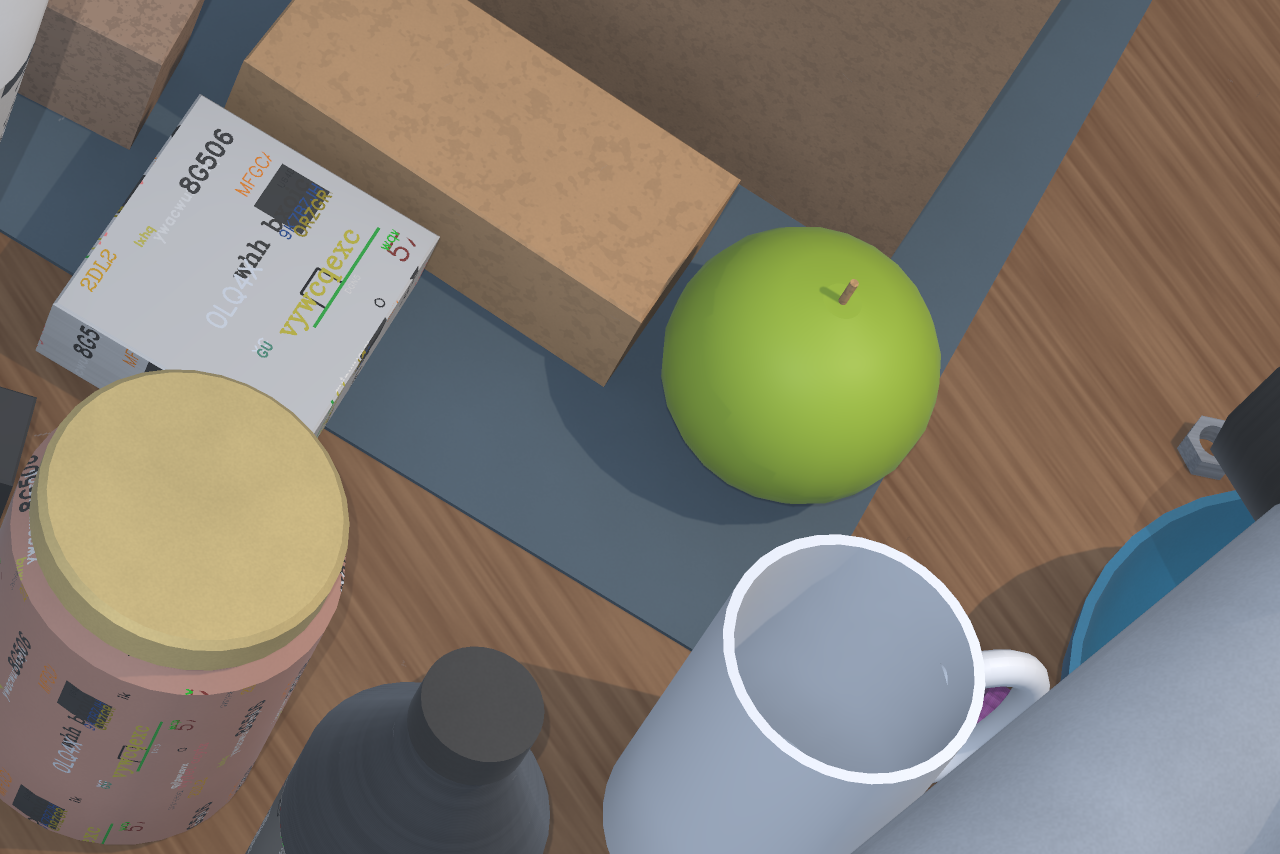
**How far does the camera sit from the mug near column 830, row 690 in metres?**
Depth: 1.32m.

**how far between the jar near column 160, row 602 and the mug near column 830, row 690
(Unit: metres)**
Estimated: 0.22m.

**is the point at column 844, row 393 closer than 3m to the camera
True or false?**
true

**I'd like the distance from the camera to the point at column 42, row 609. (Unit: metres)**
Around 1.19m.

**I want to know how far the nut near column 1196, row 451 is from the camera. (Unit: metres)**
Somewhere near 1.44m.

**Is it more than 0.5m from the camera to the jar near column 160, row 602? True or false?**
true

